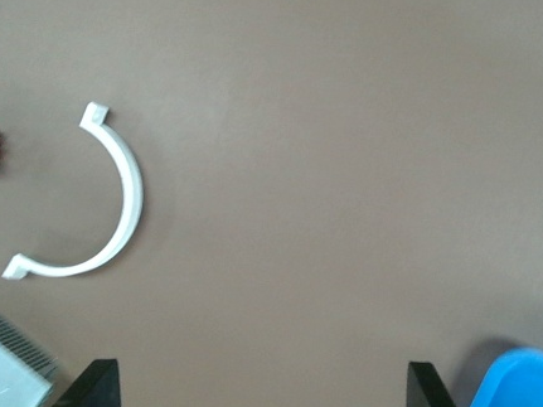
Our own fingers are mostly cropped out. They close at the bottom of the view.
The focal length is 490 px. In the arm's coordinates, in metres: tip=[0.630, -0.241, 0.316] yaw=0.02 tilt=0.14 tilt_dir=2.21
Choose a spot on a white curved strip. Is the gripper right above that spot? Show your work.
White curved strip: at (92, 122)
Going straight down, the gripper lands at: (311, 273)
Offset right in the image ≈ -0.215 m
Offset up in the image ≈ 0.153 m
Image right, in the arm's axes = (cos(yaw), sin(yaw)) = (cos(0.02), sin(0.02)) = (1.000, 0.020)
Image up, in the arm's axes = (-sin(yaw), cos(yaw)) = (-0.020, 1.000)
Move = offset right × image right + offset up × image up = -0.215 × (1.000, 0.020) + 0.153 × (-0.020, 1.000) = (-0.218, 0.149) m
Goal = tip + move = (0.630, -0.241) + (-0.218, 0.149) = (0.412, -0.092) m
Length of the move = √((-0.218)² + 0.149²) = 0.264 m
Lined up (within 0.02 m)? 0.264 ≥ 0.02, so no
